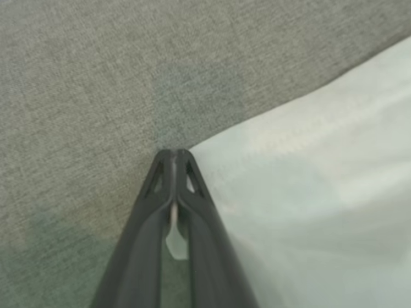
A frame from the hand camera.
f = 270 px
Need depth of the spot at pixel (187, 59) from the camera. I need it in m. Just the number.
0.100
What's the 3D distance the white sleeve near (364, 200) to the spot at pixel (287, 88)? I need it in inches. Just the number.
1.9
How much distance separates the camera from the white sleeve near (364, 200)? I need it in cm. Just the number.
10.1
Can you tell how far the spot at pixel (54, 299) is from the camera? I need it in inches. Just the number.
3.4
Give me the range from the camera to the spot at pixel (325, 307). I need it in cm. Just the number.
9.6
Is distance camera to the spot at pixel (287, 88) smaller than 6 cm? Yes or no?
No
